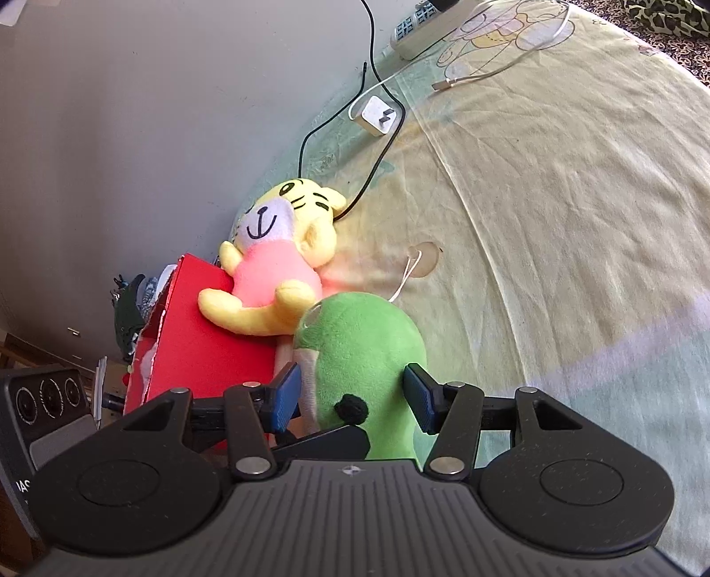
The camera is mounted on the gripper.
The red box at (199, 345) is at a depth of 28.9 cm.
The depth of the surface at (424, 128) minus the depth of the green plush toy at (368, 354) comes out to 15.8 cm.
The nearer to the camera, of the pale yellow bedsheet at (555, 187) and the surface at (334, 415), is the surface at (334, 415).
The surface at (330, 385) appears at a camera distance of 13.1 cm.
The surface at (558, 70) lies at roughly 17.9 cm from the camera.
Comparing the surface at (160, 246) and the surface at (345, 34), the more distant object is the surface at (160, 246).
From where the picture was taken, the surface at (297, 221) is about 30.5 cm away.
